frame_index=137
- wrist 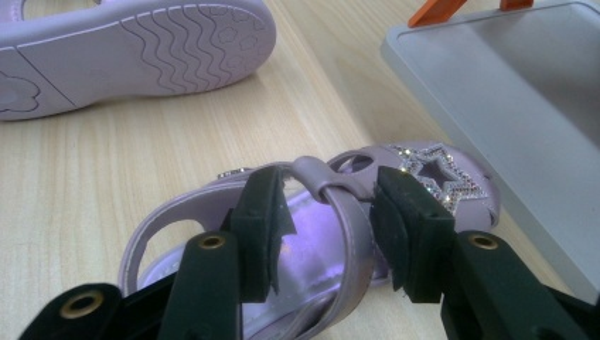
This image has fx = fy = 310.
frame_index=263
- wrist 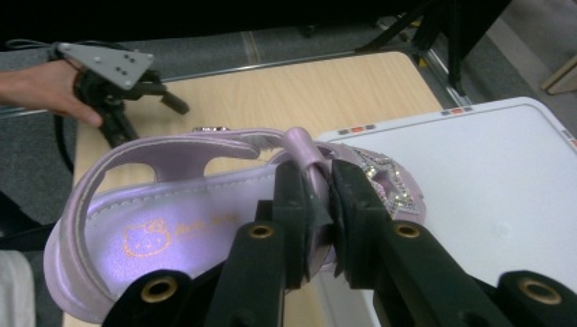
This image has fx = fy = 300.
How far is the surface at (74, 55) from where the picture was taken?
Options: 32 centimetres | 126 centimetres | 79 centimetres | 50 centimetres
32 centimetres
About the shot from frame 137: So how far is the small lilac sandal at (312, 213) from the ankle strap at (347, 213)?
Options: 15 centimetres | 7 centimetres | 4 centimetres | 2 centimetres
4 centimetres
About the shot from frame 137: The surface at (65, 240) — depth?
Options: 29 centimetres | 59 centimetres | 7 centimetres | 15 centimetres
15 centimetres
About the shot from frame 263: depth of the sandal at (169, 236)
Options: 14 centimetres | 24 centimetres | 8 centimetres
14 centimetres
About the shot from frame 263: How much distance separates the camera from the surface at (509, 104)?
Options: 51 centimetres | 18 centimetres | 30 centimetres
30 centimetres
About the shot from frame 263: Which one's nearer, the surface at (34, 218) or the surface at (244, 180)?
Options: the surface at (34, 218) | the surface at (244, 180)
the surface at (244, 180)
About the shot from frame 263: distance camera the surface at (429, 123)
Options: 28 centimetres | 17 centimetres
28 centimetres
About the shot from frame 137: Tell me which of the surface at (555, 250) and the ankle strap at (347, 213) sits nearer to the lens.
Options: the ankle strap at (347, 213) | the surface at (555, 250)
the ankle strap at (347, 213)
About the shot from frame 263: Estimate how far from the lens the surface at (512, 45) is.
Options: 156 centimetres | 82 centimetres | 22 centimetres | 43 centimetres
156 centimetres
